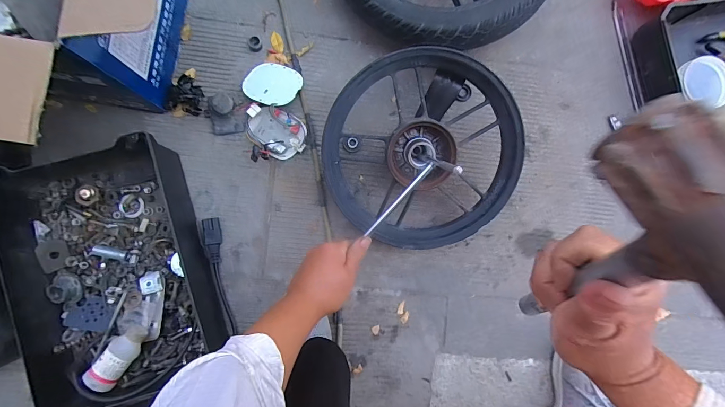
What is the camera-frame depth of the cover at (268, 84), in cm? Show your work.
Edge pixels: (241, 84), (303, 84)
True span across the view ≈ 9.3 cm
Span in the image = 303 − 241 = 62 px
Focal length ≈ 340 px
Distance = focal length × true span / span in the image = 340 × 9.3 / 62 = 51.0 cm
